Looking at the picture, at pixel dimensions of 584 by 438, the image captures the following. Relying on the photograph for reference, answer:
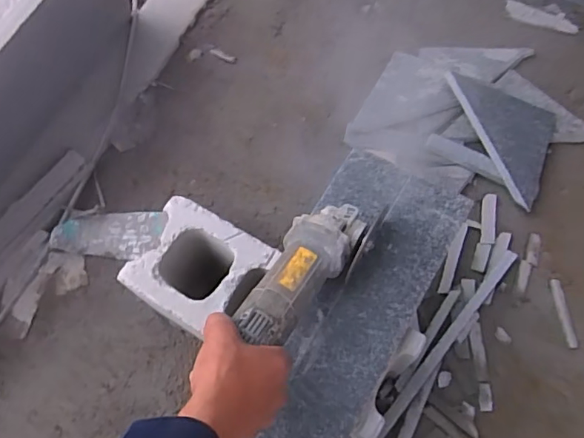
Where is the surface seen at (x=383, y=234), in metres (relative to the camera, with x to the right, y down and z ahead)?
(0.117, 0.019, 0.666)

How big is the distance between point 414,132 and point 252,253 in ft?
1.388

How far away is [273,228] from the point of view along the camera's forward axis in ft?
2.962

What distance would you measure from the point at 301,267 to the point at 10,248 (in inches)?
23.06

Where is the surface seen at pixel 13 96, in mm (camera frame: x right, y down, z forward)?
(-485, -214, 909)

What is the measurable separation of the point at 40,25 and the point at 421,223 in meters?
0.683

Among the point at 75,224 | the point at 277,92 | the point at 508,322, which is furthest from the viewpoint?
the point at 277,92

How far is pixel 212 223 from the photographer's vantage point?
707 mm

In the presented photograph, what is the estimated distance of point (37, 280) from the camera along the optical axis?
0.886 m

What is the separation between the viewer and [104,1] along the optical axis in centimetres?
85.3

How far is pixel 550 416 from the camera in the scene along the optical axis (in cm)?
76.7

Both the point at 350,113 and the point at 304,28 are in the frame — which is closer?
the point at 350,113

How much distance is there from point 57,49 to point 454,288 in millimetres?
771

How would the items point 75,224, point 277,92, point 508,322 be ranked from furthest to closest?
point 277,92 > point 75,224 > point 508,322

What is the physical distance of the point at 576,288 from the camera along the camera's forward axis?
2.739ft

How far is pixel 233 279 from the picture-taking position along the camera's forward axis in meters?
0.671

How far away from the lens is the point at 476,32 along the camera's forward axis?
40.09 inches

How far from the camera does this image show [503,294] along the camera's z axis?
836 mm

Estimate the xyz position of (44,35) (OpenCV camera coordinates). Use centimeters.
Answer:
(-40.9, -30.3, 86.1)

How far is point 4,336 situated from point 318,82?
2.307 feet

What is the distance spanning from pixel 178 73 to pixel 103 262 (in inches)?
15.58

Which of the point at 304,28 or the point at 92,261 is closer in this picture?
the point at 92,261
